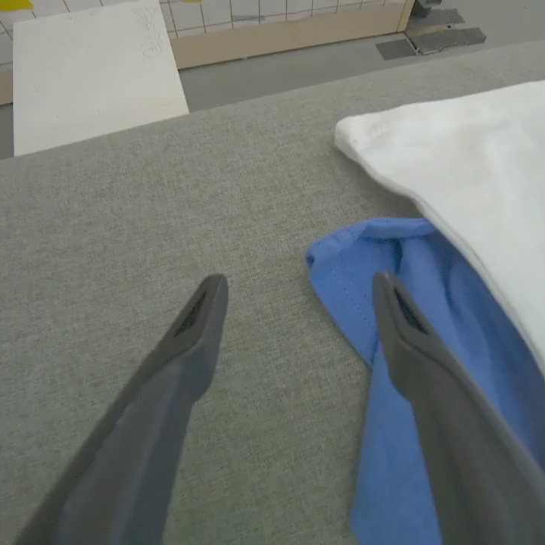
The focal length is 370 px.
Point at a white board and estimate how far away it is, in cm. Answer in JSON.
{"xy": [94, 69], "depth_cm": 50.4}
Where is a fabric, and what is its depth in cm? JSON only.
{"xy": [400, 247], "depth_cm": 16.3}
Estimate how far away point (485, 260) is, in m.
0.156
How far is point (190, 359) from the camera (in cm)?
8.4
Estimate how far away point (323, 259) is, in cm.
15.3
